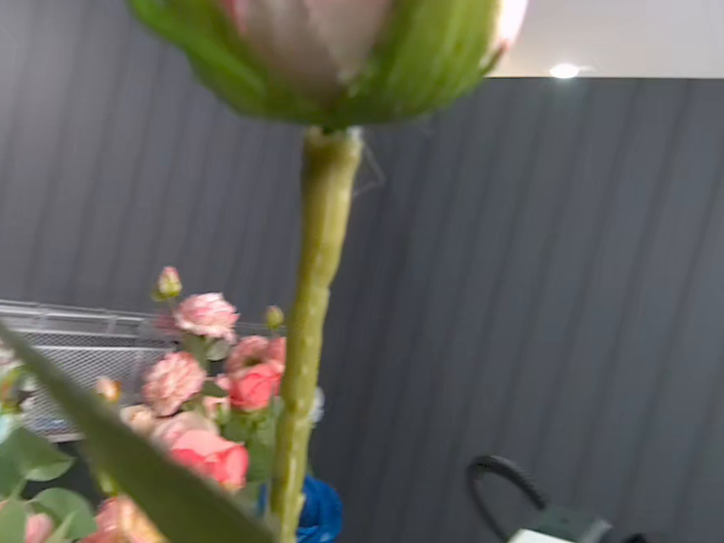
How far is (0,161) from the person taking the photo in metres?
0.589

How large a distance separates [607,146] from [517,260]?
0.604 ft

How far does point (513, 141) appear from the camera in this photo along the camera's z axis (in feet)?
3.035

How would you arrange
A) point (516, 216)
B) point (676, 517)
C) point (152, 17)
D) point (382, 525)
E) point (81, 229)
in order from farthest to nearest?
point (382, 525), point (516, 216), point (676, 517), point (81, 229), point (152, 17)

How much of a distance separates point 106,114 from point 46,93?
0.262 ft

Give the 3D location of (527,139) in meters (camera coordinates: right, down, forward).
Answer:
(0.238, -0.184, 0.914)

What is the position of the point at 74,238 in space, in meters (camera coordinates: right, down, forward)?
(-0.372, -0.040, 0.683)

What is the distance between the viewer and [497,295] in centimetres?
91.4

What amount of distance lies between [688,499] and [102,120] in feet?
2.771

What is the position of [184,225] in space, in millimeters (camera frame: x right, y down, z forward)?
(-270, -64, 824)

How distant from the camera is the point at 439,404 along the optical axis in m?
0.944

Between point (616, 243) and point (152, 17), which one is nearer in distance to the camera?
point (152, 17)

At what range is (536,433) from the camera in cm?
86.3

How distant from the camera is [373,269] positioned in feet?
3.401

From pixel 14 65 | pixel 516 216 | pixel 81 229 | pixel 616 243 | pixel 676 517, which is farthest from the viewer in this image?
pixel 516 216

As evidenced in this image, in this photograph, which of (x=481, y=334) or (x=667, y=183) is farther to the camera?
(x=481, y=334)

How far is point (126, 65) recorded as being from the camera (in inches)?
27.27

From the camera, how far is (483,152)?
37.31 inches

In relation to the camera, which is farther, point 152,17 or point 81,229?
point 81,229

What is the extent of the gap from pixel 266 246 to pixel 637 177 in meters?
0.553

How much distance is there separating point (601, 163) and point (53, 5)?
73.2cm

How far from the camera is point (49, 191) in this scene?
64.4cm

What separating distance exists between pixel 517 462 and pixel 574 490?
0.077m
